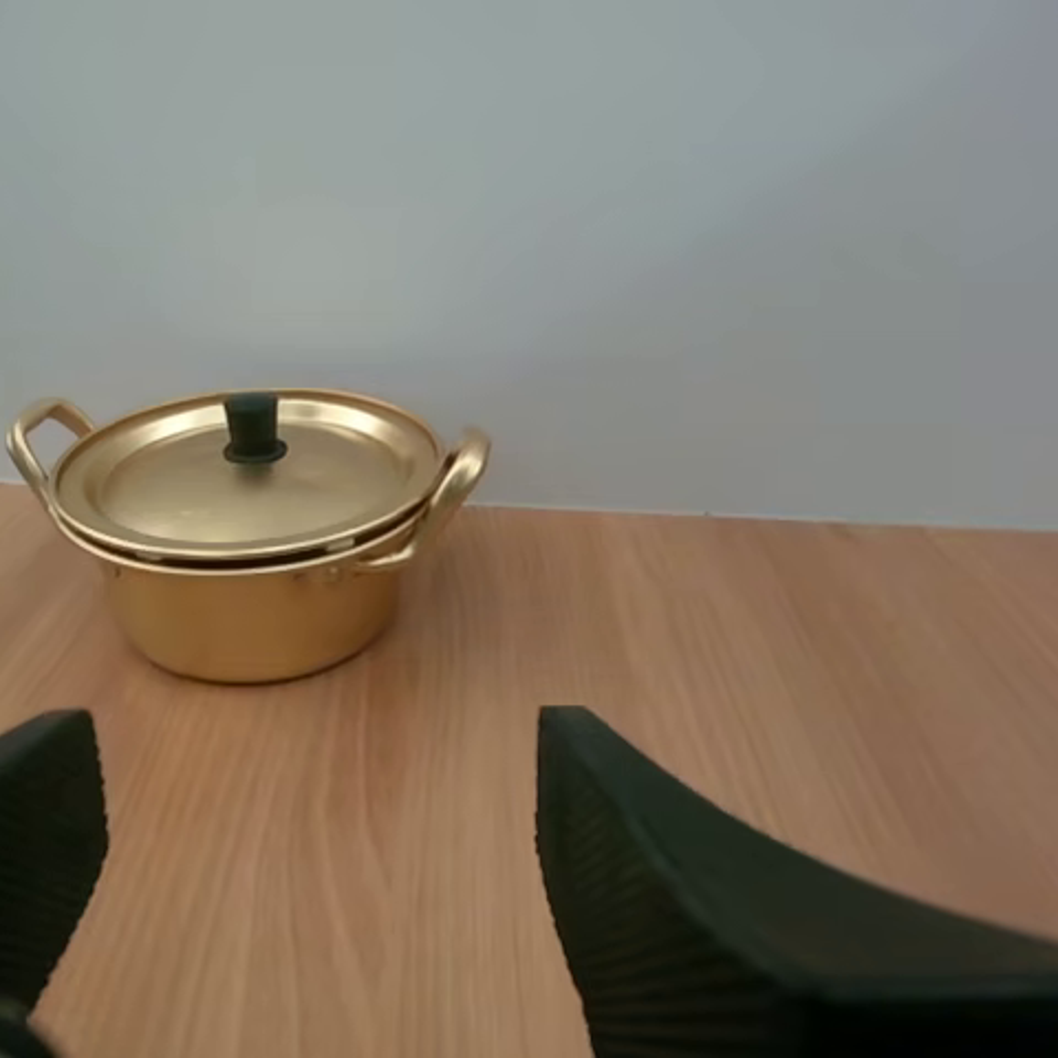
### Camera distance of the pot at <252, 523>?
~32.9 cm.

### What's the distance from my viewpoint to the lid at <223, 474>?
~36.0 cm.

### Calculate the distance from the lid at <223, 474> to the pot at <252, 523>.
~4.2 cm.

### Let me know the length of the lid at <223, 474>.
~15.9 cm.

